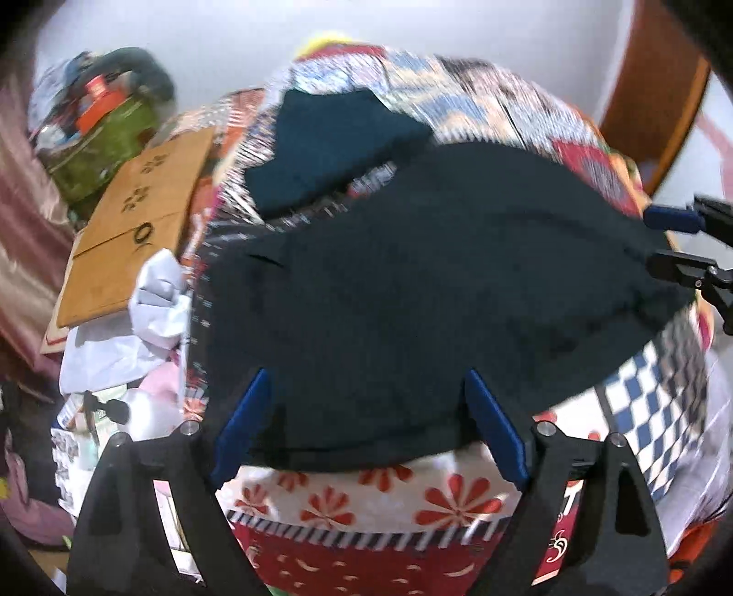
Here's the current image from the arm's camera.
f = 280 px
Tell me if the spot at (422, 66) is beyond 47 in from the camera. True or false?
false
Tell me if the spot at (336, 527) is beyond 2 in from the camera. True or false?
true
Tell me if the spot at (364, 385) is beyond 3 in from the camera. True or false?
true
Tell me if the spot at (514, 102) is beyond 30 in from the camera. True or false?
false
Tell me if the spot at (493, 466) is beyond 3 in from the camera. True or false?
true
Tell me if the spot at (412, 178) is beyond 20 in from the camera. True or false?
false
